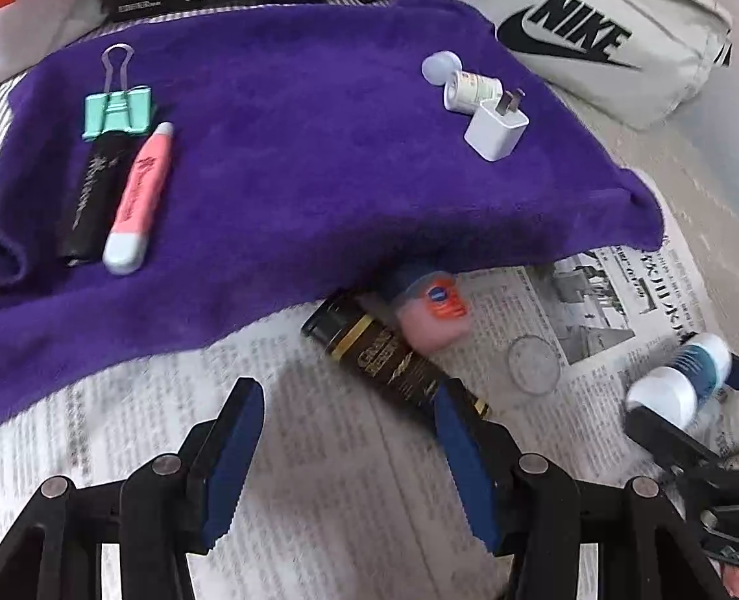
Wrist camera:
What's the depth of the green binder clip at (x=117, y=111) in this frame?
roughly 0.169 m
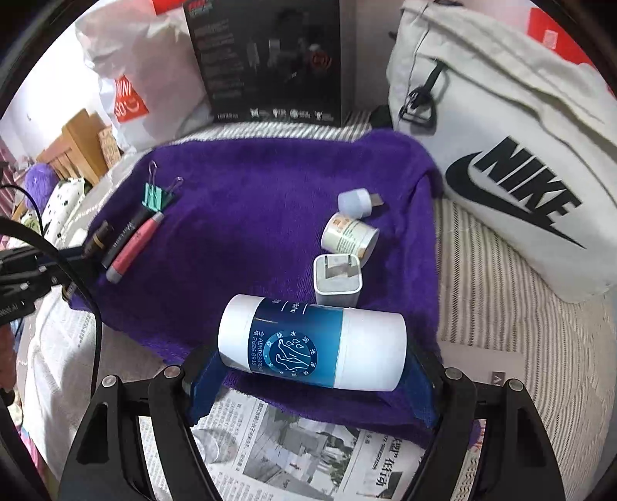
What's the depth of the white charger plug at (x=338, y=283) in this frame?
roughly 0.132 m
